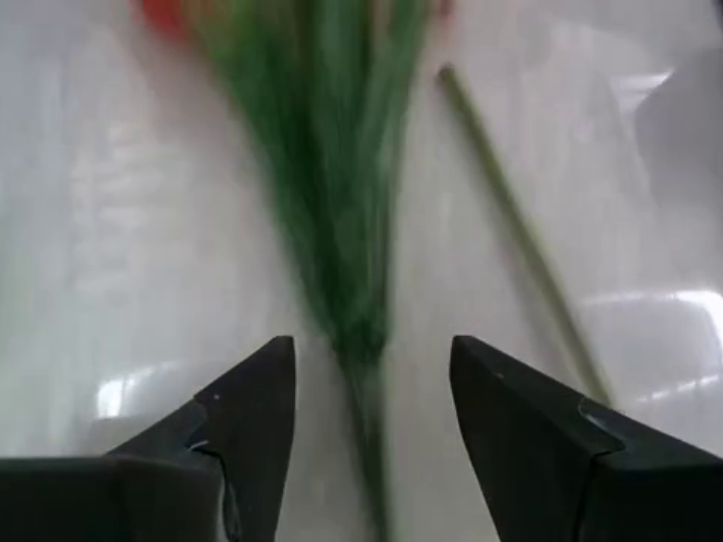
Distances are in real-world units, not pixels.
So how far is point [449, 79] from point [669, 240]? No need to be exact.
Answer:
The distance is about 8 centimeters.
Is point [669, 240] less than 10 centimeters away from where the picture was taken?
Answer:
nope
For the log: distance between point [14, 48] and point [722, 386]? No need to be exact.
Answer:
They're about 22 centimeters apart.
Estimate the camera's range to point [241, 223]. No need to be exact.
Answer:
I'd say 13 centimeters.
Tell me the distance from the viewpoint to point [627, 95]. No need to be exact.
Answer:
Looks like 16 centimeters.
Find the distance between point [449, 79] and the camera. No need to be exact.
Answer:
Approximately 15 centimeters.
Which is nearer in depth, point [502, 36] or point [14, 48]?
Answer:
It's point [14, 48].
